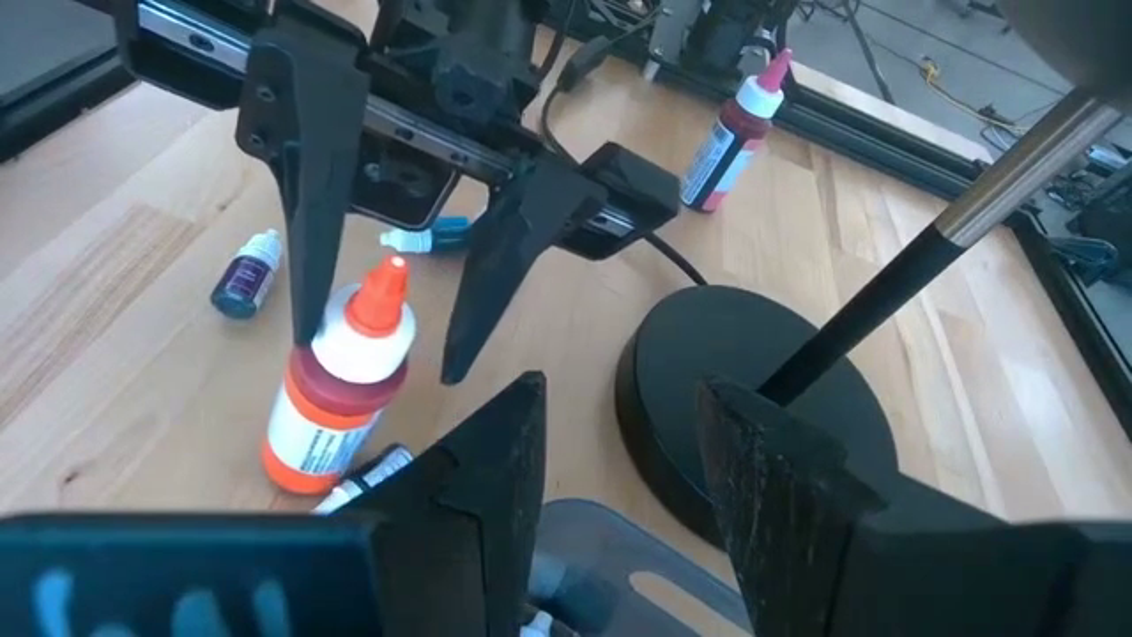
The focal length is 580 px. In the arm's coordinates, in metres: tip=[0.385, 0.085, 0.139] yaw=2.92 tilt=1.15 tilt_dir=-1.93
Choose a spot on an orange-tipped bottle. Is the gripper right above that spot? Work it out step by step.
Orange-tipped bottle: at (344, 377)
Going straight down, the gripper lands at: (469, 634)
Error right in the picture: about -0.058 m
Error up in the picture: about 0.039 m
Picture right, in the arm's axes = (cos(yaw), sin(yaw)) = (cos(2.92), sin(2.92)) = (-0.976, 0.220)
Picture up, in the arm's axes = (-sin(yaw), cos(yaw)) = (-0.220, -0.976)
Move = error right * picture right + error up * picture up = -0.058 * (-0.976, 0.220) + 0.039 * (-0.220, -0.976) = (0.048, -0.051) m
New position = tip + move = (0.385, 0.085) + (0.048, -0.051) = (0.433, 0.034) m
Length of the move = sqrt(0.048^2 + (-0.051)^2) = 0.070 m
Lined up (within 0.02 m)? 0.070 >= 0.02, so no
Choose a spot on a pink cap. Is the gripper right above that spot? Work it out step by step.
Pink cap: at (772, 76)
Going straight down, the gripper lands at: (469, 634)
Error right in the picture: about 0.128 m
Error up in the picture: about 0.293 m
Picture right, in the arm's axes = (cos(yaw), sin(yaw)) = (cos(2.92), sin(2.92)) = (-0.976, 0.220)
Picture up, in the arm's axes = (-sin(yaw), cos(yaw)) = (-0.220, -0.976)
Move = error right * picture right + error up * picture up = 0.128 * (-0.976, 0.220) + 0.293 * (-0.220, -0.976) = (-0.189, -0.258) m
New position = tip + move = (0.385, 0.085) + (-0.189, -0.258) = (0.196, -0.173) m
Length of the move = sqrt((-0.189)^2 + (-0.258)^2) = 0.320 m
Lined up (within 0.02 m)? 0.320 >= 0.02, so no
